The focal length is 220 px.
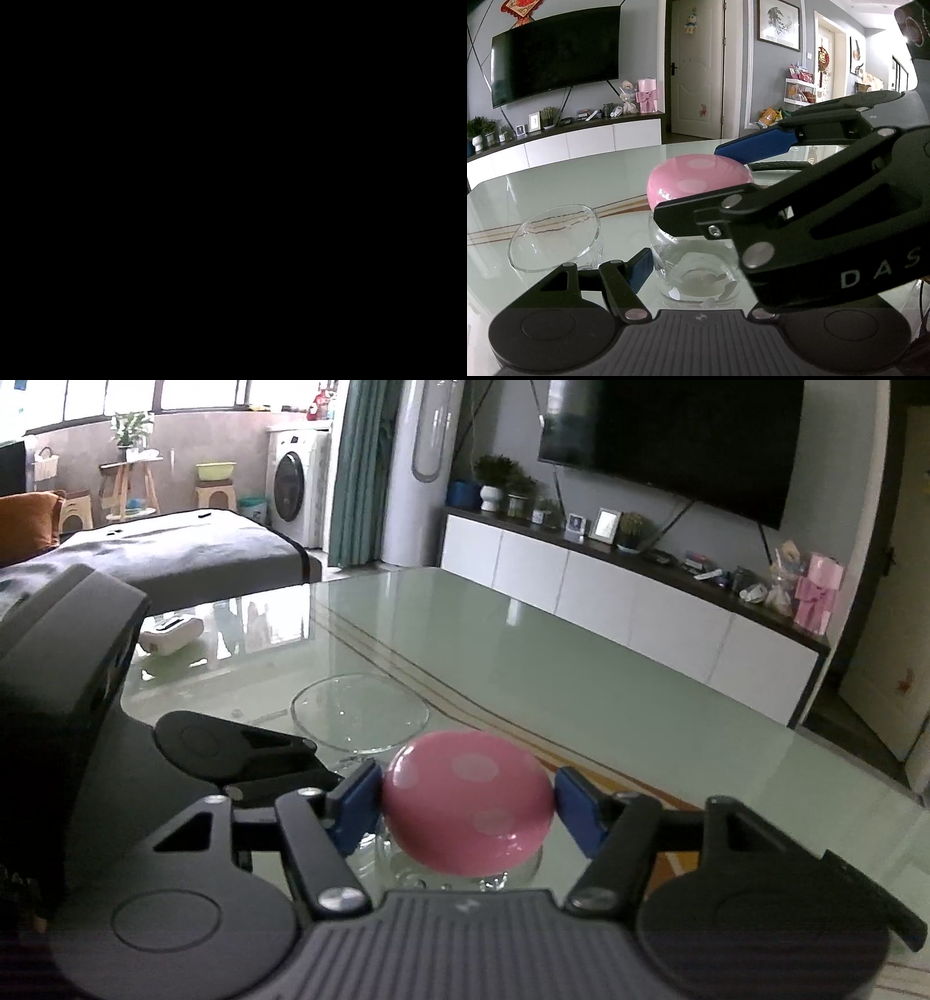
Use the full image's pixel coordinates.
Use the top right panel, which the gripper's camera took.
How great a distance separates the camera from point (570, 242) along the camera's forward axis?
0.174 m

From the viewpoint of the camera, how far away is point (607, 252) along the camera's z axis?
22.2 centimetres

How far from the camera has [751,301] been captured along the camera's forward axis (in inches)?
6.58

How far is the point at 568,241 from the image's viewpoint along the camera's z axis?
0.571 feet
